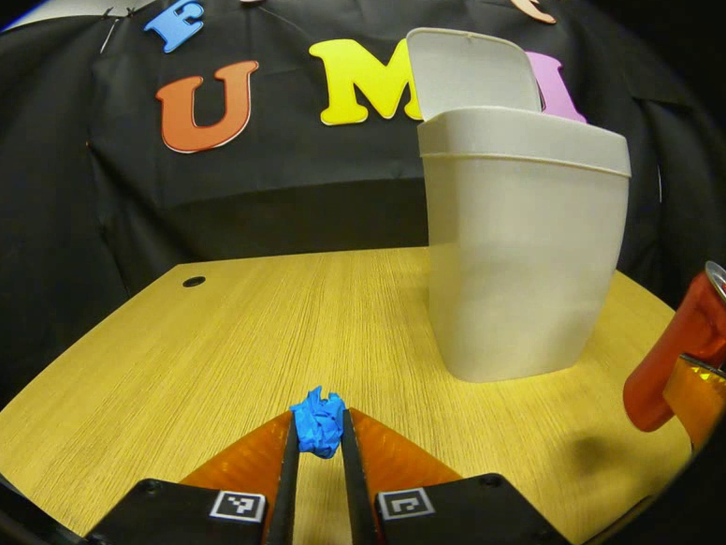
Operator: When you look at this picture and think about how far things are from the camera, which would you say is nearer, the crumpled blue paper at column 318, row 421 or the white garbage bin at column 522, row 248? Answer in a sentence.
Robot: Comparing how far the crumpled blue paper at column 318, row 421 and the white garbage bin at column 522, row 248 are from the camera, the nearer is the crumpled blue paper.
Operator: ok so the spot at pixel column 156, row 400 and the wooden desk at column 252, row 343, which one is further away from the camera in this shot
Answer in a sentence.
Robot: Of the spot at pixel column 156, row 400 and the wooden desk at column 252, row 343, the one farther from the camera is the wooden desk at column 252, row 343.
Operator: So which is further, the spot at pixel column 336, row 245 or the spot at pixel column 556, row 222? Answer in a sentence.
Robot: Between the spot at pixel column 336, row 245 and the spot at pixel column 556, row 222, the greater distance from the camera belongs to the spot at pixel column 336, row 245.
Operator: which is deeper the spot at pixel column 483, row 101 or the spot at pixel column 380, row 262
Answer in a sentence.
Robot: Out of the spot at pixel column 483, row 101 and the spot at pixel column 380, row 262, the one further from the camera is the spot at pixel column 380, row 262.
